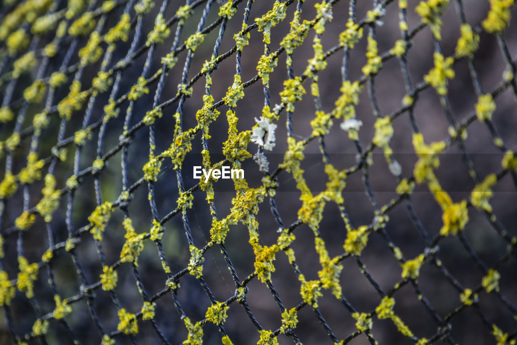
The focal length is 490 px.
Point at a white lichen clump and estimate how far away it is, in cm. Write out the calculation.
Location: (263, 134)
Edges: (260, 116), (267, 149)
Span in pixels = √((267 - 260)² + (149 - 116)²) = 34 px
Physical span ≈ 1.5 cm
Distance = focal length · physical span / span in pixels = 490 · 1.5 / 34 = 21.6 cm
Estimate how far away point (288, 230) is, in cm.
22.1
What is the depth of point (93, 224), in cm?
27.8
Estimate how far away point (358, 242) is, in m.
0.206
